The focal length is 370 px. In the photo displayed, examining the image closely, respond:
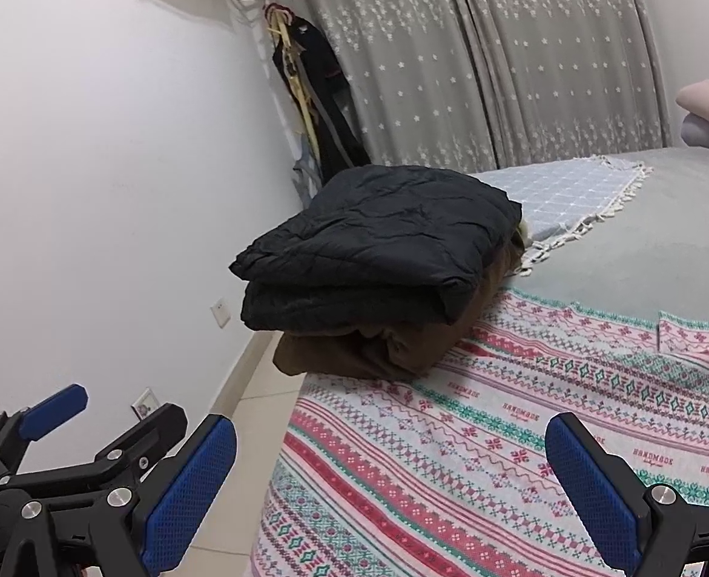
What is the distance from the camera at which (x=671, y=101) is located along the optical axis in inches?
69.32

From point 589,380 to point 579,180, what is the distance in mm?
871

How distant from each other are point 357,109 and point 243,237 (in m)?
1.182

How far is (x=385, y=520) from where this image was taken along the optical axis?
0.820 ft

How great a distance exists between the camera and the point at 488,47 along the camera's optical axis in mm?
1901

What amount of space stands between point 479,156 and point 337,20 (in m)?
1.304

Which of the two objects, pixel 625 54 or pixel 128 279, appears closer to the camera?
pixel 128 279

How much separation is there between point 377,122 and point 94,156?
5.764 feet

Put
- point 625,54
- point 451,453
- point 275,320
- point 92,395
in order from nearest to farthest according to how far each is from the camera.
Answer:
1. point 451,453
2. point 275,320
3. point 92,395
4. point 625,54

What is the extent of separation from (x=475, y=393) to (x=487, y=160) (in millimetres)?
2252

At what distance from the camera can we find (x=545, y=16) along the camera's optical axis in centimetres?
175.8

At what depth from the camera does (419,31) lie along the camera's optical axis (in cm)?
190.7

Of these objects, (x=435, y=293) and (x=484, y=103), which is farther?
(x=484, y=103)

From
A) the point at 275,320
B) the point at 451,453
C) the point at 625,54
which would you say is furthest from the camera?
the point at 625,54

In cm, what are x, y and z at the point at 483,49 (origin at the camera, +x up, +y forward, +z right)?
(156.9, 191.7, 78.5)

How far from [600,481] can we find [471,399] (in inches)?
10.13

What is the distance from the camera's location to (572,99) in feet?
6.500

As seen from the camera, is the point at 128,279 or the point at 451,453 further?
the point at 128,279

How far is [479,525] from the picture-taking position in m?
0.218

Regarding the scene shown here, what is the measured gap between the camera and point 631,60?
177.6 centimetres

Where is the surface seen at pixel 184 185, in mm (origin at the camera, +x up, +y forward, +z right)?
(378, 1217, -628)

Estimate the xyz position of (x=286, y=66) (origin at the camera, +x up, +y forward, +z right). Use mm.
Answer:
(1378, 1969, -456)

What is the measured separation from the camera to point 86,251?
0.761 metres
